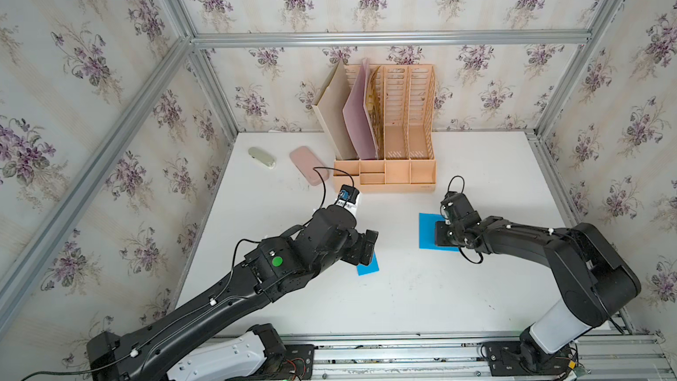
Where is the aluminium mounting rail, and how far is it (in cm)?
(399, 359), 76.5 cm
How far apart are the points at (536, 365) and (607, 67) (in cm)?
82.9
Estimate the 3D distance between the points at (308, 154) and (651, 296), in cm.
105.3
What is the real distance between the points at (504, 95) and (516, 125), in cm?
16.6
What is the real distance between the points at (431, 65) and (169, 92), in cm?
78.4
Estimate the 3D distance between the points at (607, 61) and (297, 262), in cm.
102.0
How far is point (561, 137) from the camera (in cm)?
118.1
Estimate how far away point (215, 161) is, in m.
1.135
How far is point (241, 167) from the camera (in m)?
1.127
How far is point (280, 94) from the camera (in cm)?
115.6
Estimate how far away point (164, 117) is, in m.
0.873
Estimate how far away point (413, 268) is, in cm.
89.6
